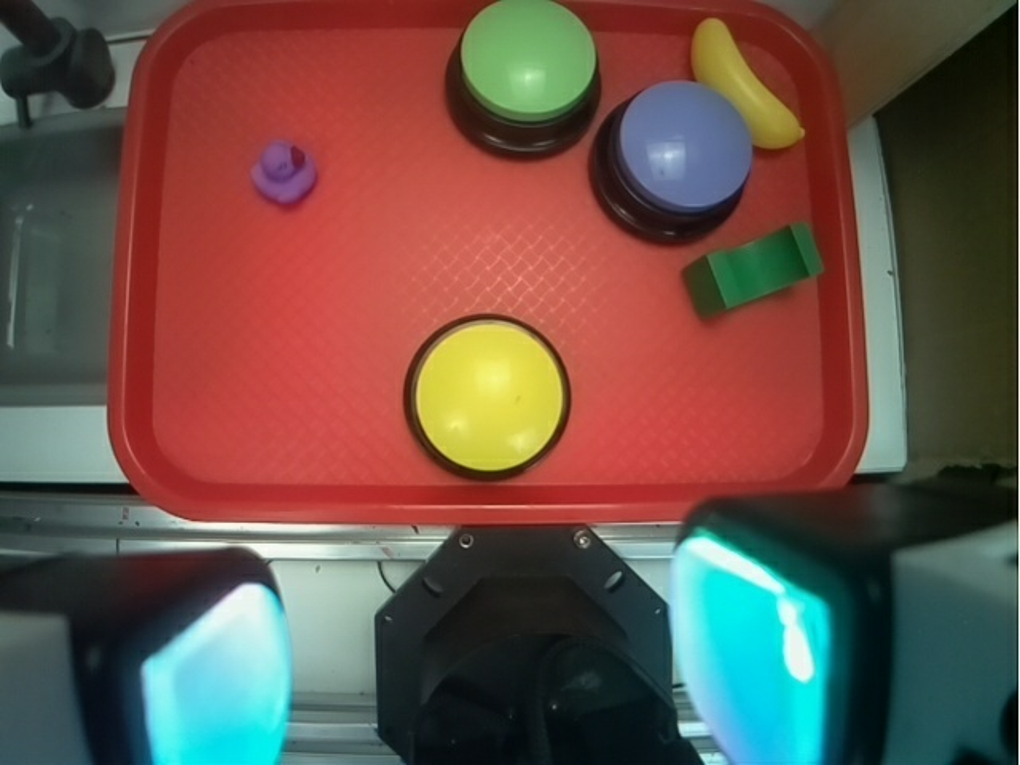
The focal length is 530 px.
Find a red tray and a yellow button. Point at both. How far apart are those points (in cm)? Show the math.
Red tray: at (480, 499), depth: about 27.0 cm
Yellow button: at (486, 397), depth: about 24.6 cm
Offset in the image plane: about 5.3 cm
Depth offset = 27.0 - 24.6 = 2.4 cm
Distance = sqrt(offset in the image plane^2 + depth offset^2) = sqrt(5.3^2 + 2.4^2) = 5.8 cm
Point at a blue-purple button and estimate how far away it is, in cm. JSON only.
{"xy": [681, 144], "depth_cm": 25.7}
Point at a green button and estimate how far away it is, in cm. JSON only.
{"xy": [529, 61], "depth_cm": 26.0}
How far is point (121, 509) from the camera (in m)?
0.276
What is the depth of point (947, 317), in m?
0.268
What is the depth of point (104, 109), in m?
0.287
